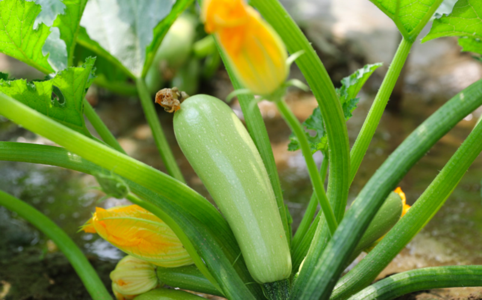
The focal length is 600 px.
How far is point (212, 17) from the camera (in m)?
0.339
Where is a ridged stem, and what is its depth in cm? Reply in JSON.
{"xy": [378, 107], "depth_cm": 48.7}
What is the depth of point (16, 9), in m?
0.482
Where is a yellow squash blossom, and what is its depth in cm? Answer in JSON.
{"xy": [138, 235], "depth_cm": 48.9}
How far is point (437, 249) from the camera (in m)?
0.628
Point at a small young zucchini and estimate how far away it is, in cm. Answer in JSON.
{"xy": [235, 183], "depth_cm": 46.8}
